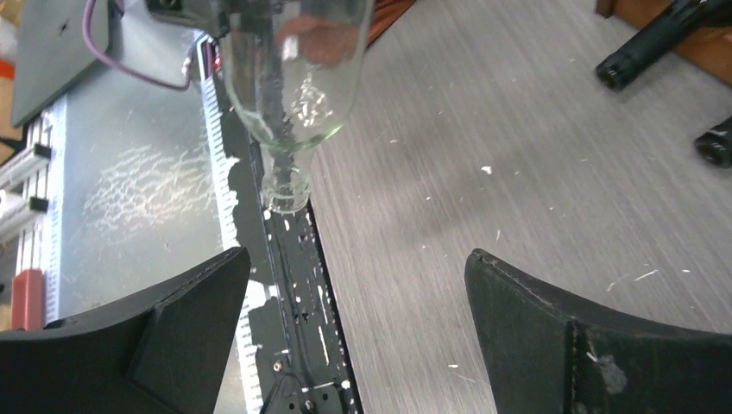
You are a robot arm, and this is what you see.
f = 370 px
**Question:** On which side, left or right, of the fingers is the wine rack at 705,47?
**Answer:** Pretty sure it's right.

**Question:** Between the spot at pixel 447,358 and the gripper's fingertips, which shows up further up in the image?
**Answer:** The gripper's fingertips are further up in the image.

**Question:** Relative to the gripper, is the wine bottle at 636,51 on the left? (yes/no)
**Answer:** No

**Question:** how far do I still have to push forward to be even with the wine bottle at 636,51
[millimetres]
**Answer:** 202 millimetres.

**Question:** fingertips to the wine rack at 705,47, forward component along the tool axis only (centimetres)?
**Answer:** 20.1 centimetres along the approach axis.

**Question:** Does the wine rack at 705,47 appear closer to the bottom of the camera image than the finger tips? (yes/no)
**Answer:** No.

